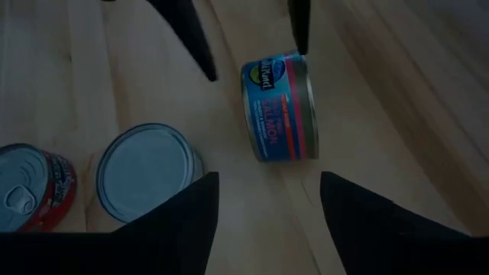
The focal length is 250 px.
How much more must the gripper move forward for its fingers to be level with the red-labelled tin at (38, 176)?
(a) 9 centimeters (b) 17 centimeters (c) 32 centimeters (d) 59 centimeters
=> a
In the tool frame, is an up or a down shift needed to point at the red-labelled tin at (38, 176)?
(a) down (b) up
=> a
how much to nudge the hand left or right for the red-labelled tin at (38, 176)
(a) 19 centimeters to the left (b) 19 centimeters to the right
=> a
